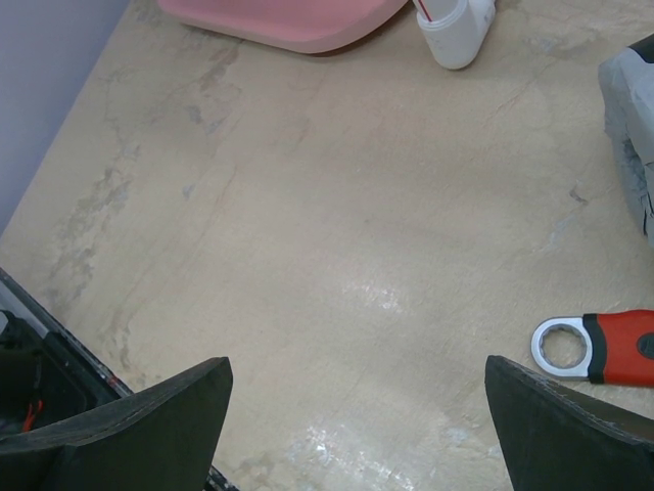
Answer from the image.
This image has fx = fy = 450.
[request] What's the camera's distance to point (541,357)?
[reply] Somewhere near 8.7in.
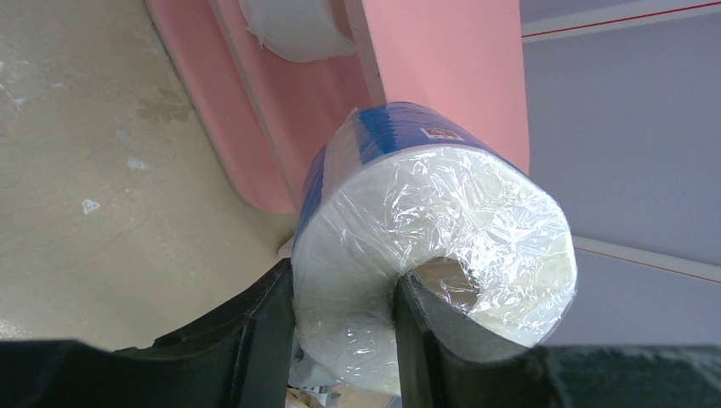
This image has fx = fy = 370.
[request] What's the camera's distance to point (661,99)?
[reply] Somewhere near 17.5in.
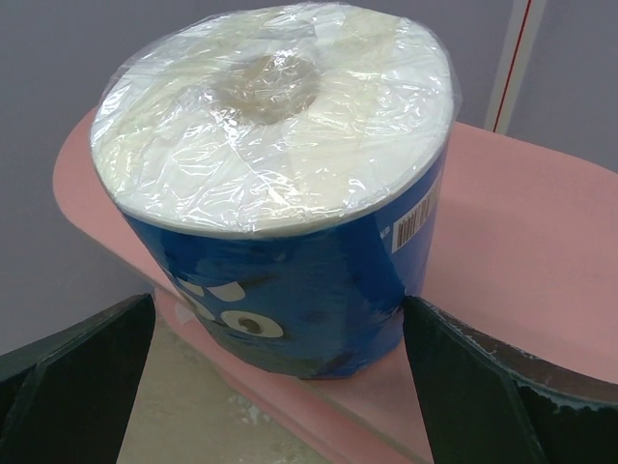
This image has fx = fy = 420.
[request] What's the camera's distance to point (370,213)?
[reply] Somewhere near 3.5in.
